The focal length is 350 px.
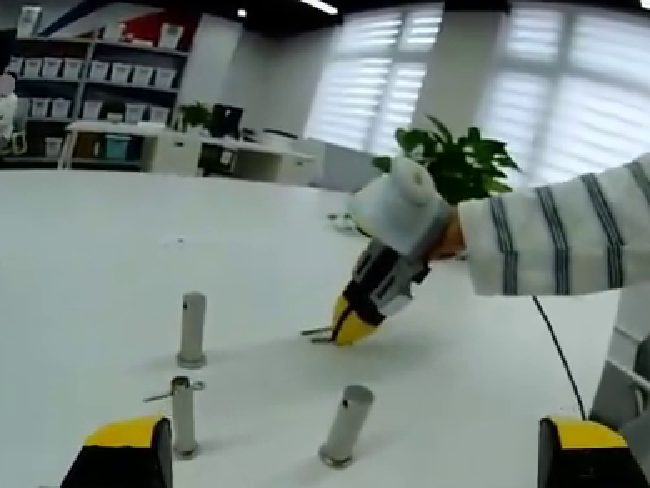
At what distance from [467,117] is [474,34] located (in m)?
0.85

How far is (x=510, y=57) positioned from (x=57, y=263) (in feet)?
10.18

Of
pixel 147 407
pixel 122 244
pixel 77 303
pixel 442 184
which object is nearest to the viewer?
pixel 147 407

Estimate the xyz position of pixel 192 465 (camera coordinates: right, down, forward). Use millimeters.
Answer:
(-89, 141, 186)

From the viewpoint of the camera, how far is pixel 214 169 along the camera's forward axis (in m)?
3.96

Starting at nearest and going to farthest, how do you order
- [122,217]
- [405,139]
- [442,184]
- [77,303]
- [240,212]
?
[77,303], [122,217], [240,212], [442,184], [405,139]

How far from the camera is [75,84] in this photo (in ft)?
11.62

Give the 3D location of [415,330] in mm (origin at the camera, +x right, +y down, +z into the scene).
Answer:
(122, 116, 457)

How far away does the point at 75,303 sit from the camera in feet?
1.00

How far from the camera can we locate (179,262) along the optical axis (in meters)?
0.47

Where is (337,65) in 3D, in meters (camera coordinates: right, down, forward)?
(0.128, -2.286, 4.129)

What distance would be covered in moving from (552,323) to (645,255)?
1.563 feet

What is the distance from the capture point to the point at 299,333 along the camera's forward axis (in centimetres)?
38.2

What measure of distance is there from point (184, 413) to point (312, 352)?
18.7cm

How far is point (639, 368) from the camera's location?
36.08 inches

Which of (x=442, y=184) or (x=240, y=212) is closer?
(x=240, y=212)

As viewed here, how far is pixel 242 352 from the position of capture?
322 mm

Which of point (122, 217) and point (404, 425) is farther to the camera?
point (122, 217)

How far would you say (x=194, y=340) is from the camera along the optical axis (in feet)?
0.90

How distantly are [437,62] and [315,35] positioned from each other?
2457 millimetres

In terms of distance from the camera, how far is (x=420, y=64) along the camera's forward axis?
3110mm

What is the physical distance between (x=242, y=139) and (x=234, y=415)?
3.89 metres

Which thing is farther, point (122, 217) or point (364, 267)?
point (122, 217)
